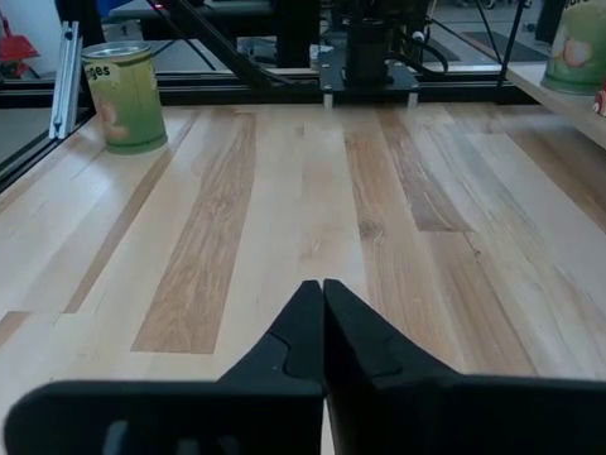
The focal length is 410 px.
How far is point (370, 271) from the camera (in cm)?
27.3
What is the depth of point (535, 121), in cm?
46.9
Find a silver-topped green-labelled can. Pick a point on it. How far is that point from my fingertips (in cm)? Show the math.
Where the fingertips would meet: at (315, 300), depth ≈ 10.9 cm
Silver-topped green-labelled can: at (118, 65), depth ≈ 38.4 cm
Ahead = object depth - fingertip depth = 38.4 - 10.9 = 27.5 cm
Right of the fingertips ≈ -15.9 cm
Down from the fingertips ≈ -17.4 cm
Straight-line distance = sqrt(ahead^2 + right^2 + down^2) = sqrt(27.5^2 + (-15.9)^2 + (-17.4)^2) = 36.2 cm
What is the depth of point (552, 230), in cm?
30.0
